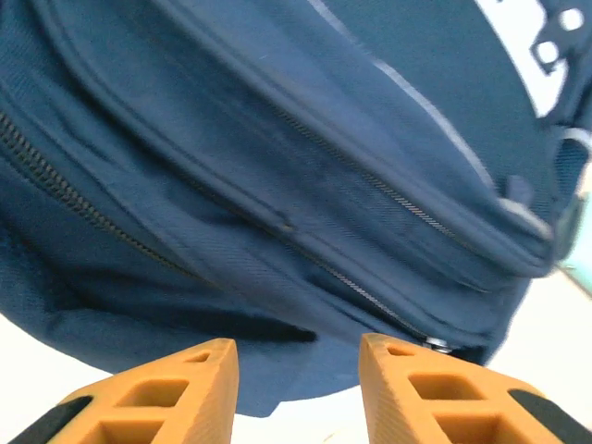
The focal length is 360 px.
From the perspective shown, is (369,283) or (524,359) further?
(524,359)

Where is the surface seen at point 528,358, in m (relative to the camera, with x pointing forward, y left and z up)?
(0.303, -0.201, -0.118)

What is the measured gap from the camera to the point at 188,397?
6.4 centimetres

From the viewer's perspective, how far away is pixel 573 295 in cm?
34.9

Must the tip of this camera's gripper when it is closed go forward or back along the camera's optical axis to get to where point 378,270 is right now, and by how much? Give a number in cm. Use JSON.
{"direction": "forward", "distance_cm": 3.6}

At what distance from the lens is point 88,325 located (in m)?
0.117

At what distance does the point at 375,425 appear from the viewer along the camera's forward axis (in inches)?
3.09

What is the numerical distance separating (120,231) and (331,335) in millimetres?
81

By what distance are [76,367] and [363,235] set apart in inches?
5.05

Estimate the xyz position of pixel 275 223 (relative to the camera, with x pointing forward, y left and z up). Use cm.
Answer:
(11.9, 0.6, -0.1)

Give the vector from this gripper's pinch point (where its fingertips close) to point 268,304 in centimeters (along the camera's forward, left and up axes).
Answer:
(2.9, 0.9, 0.5)

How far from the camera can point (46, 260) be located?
115mm

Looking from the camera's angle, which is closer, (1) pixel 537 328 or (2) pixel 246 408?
(2) pixel 246 408

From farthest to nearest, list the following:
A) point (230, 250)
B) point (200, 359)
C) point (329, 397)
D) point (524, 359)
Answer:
1. point (524, 359)
2. point (329, 397)
3. point (230, 250)
4. point (200, 359)

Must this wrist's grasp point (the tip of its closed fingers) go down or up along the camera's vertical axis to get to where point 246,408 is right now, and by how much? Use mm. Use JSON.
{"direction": "down", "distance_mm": 40}

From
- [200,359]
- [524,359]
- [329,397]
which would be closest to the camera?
[200,359]

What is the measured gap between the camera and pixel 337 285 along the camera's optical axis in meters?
0.129

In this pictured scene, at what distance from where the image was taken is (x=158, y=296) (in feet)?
0.402

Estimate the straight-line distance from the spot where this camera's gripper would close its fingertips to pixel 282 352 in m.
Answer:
0.051

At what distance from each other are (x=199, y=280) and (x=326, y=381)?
0.081m

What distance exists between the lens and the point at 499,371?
0.923 feet

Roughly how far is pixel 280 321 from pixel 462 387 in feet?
0.256

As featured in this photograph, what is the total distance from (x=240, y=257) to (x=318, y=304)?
0.033 metres

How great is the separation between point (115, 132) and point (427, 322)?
12.6 centimetres

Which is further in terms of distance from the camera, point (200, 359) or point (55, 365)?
point (55, 365)

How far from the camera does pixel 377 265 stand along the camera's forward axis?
0.426 ft

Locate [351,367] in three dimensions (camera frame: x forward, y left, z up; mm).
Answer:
(162, -27, -67)
